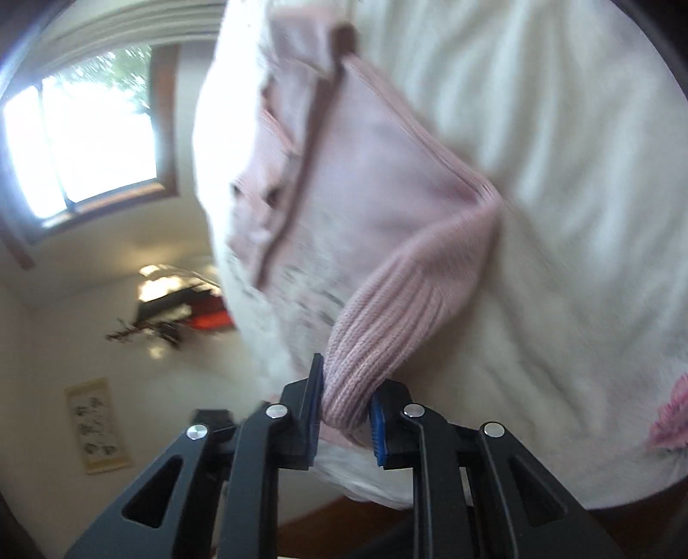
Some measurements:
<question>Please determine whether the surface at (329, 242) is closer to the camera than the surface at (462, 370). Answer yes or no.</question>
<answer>No</answer>
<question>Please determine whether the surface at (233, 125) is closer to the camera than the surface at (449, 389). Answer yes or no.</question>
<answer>No</answer>
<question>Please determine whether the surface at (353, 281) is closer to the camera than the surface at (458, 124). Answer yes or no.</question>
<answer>No</answer>
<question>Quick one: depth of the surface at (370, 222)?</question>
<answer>Approx. 21.3 centimeters</answer>
